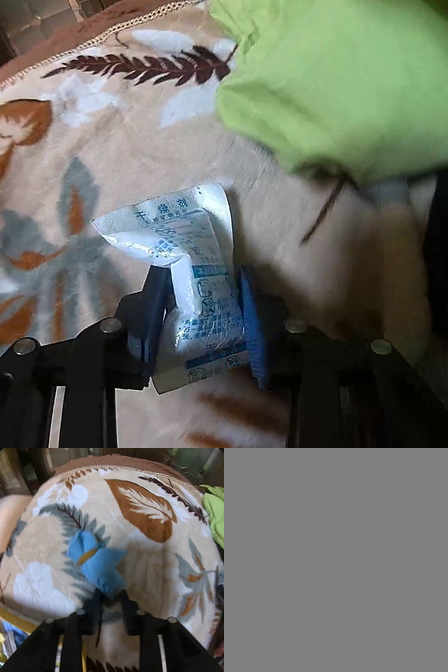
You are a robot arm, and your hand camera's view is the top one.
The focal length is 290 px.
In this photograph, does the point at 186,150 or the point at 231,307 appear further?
the point at 186,150

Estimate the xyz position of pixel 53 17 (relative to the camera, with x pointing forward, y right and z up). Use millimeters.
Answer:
(633, -545, 667)

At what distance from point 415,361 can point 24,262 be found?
20.6cm

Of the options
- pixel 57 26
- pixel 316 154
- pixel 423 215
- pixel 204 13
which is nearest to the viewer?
pixel 316 154

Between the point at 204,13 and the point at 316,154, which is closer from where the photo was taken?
the point at 316,154

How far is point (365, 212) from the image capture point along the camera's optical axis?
0.13m

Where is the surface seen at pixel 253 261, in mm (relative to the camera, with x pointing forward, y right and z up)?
(131, 14, -17)

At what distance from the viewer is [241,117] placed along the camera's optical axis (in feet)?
0.35

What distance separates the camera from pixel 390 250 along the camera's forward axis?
10.2 centimetres

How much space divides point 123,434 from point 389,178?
164 mm

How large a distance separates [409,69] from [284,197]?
0.288 ft

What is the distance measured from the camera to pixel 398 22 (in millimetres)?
70

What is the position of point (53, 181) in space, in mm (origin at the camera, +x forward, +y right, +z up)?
(176, -119, 29)

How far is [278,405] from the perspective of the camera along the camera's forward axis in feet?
0.33

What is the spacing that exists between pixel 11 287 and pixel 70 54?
29.1cm

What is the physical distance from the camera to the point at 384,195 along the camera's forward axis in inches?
4.45

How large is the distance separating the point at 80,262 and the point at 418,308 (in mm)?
161

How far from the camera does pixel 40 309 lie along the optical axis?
13.2cm

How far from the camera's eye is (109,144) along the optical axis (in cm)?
18.7

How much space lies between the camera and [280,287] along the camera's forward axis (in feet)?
0.41

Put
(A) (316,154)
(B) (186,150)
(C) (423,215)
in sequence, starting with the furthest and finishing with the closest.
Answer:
1. (B) (186,150)
2. (C) (423,215)
3. (A) (316,154)

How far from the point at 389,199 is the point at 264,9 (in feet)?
0.54
